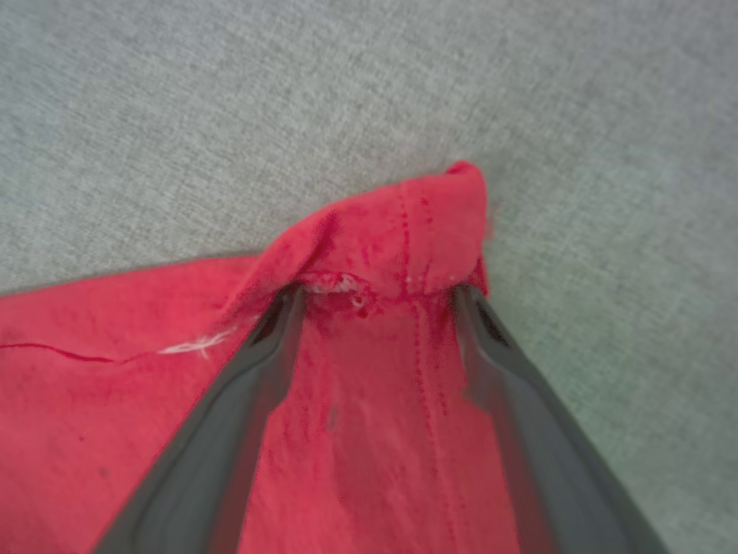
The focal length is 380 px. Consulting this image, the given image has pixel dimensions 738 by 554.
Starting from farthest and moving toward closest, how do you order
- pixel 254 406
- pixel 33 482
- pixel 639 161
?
1. pixel 33 482
2. pixel 639 161
3. pixel 254 406

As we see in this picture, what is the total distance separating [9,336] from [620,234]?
6.76 inches

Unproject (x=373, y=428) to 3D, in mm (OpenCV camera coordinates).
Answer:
(1, 42, 105)

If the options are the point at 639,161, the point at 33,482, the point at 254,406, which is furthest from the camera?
the point at 33,482

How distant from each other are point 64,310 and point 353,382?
84mm

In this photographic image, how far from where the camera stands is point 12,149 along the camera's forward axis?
103 mm

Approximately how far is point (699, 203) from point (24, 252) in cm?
18.7

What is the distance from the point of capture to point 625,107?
91 mm

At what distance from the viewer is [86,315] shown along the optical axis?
103 millimetres

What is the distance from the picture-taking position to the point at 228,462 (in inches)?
2.45

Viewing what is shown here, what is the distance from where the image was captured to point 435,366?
10.1 centimetres

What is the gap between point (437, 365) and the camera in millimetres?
101

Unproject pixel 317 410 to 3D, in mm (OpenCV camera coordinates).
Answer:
(-14, 37, 105)

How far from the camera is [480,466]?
10.5 centimetres

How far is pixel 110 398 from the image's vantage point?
10.8 centimetres

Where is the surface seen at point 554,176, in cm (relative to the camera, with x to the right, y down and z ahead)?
(4.7, -2.5, 9.4)

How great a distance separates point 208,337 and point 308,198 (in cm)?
4.6

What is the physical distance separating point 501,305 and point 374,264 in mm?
35

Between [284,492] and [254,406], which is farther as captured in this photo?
[284,492]

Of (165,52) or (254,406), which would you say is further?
(165,52)

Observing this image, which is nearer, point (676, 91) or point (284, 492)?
point (676, 91)

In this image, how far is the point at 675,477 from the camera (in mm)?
103

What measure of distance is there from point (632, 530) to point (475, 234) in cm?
6.4
